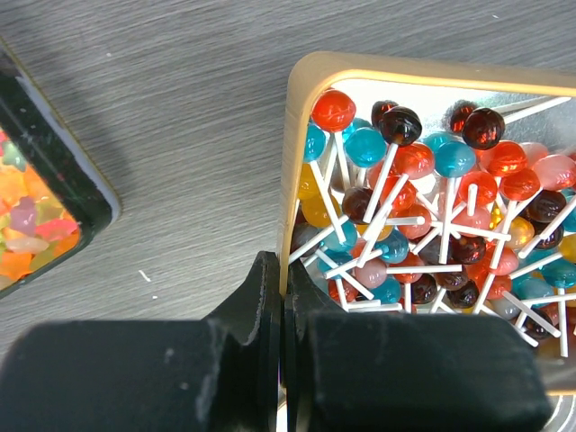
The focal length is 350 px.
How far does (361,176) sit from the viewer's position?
5.46 inches

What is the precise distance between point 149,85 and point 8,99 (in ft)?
0.242

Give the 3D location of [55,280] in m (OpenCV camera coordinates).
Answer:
(-0.164, 0.044, 0.246)

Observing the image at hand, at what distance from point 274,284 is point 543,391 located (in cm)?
8.3

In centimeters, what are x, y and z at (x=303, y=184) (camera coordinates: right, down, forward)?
(0.6, -1.2, 13.3)

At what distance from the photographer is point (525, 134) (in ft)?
0.502

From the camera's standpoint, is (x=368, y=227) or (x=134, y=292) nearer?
(x=368, y=227)

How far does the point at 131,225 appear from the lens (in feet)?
0.793

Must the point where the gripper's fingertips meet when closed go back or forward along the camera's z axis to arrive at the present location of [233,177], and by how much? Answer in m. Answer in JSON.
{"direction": "forward", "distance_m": 0.091}

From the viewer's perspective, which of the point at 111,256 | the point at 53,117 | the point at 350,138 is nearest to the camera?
the point at 350,138

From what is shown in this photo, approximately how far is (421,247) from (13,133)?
201mm

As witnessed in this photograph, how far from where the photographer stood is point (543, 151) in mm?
148

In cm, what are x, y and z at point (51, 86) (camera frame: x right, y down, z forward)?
(-14.7, -8.1, 21.6)

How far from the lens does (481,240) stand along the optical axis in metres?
0.149

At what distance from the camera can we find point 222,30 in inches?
8.54

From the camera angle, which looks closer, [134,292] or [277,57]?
[277,57]

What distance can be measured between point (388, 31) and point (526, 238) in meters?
0.153

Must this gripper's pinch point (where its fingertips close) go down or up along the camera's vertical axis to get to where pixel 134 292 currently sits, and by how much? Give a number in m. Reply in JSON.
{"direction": "down", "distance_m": 0.035}

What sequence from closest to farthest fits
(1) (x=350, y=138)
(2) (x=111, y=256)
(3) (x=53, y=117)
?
(1) (x=350, y=138) < (3) (x=53, y=117) < (2) (x=111, y=256)

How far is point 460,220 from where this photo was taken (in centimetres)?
14.6

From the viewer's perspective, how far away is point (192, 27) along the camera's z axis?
0.215 meters

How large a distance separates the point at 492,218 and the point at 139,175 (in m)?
0.206

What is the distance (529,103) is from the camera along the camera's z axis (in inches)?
5.75

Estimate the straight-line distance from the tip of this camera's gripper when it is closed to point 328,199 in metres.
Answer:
0.036

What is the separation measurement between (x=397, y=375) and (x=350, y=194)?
4.29 inches

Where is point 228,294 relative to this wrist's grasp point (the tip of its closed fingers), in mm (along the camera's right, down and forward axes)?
(-41, 38, 111)
